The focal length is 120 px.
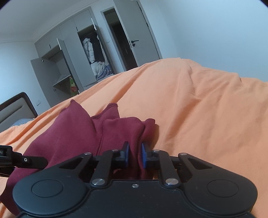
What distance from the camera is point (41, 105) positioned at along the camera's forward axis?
221.7 cm

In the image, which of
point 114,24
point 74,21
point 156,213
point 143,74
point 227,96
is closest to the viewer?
point 156,213

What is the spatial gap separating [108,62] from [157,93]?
259.7 centimetres

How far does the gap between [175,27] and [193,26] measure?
2.044 feet

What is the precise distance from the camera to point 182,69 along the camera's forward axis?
1.136ft

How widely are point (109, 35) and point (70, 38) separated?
0.93 meters

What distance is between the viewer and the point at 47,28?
6.415 ft

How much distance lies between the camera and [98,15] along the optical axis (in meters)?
2.00

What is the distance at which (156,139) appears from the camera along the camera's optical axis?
15.3 centimetres

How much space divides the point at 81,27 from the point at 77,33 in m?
0.18

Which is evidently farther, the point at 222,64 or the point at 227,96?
the point at 222,64

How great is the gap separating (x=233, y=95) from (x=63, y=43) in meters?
3.09

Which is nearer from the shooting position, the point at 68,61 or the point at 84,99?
the point at 84,99

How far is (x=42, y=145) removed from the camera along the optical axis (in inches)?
5.94

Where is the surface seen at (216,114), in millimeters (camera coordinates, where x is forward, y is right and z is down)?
(154, 116, -2)

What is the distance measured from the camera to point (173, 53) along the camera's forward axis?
95.54 inches

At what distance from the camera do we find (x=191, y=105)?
0.19 m

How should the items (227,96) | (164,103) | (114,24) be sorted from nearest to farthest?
(227,96), (164,103), (114,24)

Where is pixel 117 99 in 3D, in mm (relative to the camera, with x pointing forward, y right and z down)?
(375, -53, -49)

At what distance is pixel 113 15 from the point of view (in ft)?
7.37

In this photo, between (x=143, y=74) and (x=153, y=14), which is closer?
(x=143, y=74)

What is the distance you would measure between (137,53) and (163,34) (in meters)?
0.90

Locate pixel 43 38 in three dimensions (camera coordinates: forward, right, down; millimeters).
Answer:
(2061, -2332, -1946)
